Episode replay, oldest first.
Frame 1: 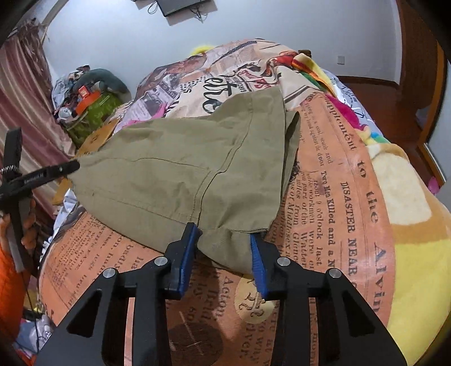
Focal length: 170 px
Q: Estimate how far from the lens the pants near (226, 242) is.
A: 11.5 cm.
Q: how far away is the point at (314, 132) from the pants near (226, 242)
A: 22.8 cm.
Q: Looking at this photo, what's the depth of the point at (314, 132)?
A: 24.0 cm.
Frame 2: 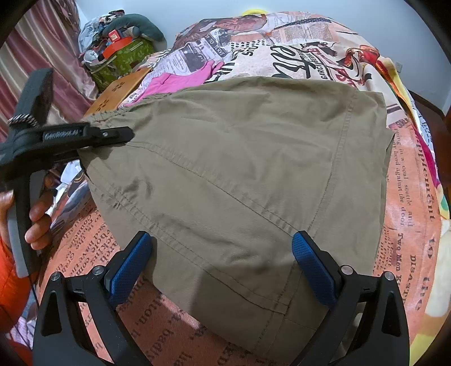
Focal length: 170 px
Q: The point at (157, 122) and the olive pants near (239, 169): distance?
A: 11.3 cm.
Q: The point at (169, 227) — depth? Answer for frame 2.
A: 10.9 cm.
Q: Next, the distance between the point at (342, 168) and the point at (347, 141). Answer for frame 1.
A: 5.0 cm.
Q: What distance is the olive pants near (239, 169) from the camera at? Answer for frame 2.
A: 12.9 cm.
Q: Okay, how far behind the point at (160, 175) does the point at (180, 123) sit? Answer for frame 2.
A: 3.1 cm.
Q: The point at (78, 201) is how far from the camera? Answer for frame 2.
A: 18.8 cm.
